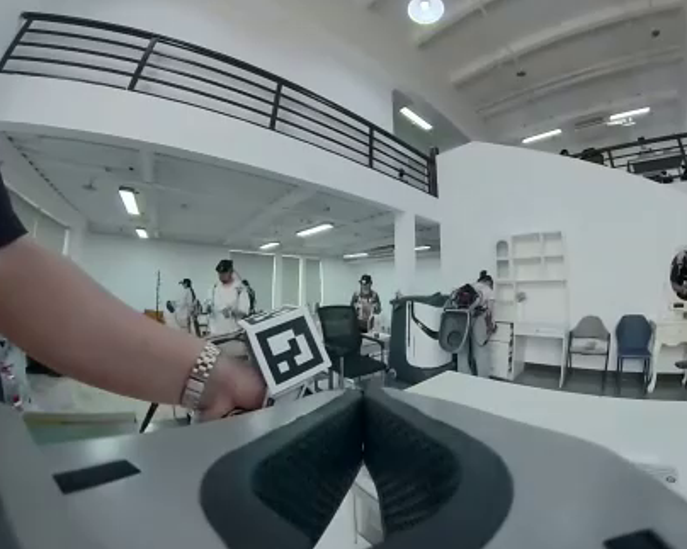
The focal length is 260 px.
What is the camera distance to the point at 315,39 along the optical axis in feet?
9.564

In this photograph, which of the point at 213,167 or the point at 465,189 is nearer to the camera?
the point at 213,167

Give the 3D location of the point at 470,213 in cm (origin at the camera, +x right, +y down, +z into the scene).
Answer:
(189.1, -91.5, 348.6)

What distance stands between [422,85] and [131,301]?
7.782 metres

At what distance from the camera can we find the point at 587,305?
2.226m

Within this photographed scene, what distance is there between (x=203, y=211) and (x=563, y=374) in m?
5.514

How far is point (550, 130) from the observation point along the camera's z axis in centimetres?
464.9

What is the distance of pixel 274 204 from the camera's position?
3.565m

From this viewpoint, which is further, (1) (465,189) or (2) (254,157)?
(1) (465,189)

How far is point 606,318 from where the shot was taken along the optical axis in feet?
6.711

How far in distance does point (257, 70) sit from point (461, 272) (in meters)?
3.782

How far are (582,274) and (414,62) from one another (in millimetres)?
4636

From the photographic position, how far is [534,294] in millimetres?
2741

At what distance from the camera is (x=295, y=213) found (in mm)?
4136

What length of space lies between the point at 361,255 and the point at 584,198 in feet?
16.186

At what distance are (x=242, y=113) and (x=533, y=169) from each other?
12.206 feet

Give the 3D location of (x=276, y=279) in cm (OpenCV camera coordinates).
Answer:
(-171.7, 13.6, 649.8)

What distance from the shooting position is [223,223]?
466.8 centimetres

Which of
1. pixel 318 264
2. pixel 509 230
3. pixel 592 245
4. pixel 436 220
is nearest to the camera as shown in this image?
pixel 592 245

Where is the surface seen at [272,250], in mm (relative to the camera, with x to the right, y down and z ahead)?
(-1822, -603, 6516)

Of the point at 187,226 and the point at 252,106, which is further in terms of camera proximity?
the point at 187,226

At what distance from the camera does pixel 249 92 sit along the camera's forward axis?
246.4 cm

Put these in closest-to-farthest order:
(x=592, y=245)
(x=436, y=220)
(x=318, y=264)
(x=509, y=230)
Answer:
(x=592, y=245), (x=509, y=230), (x=436, y=220), (x=318, y=264)
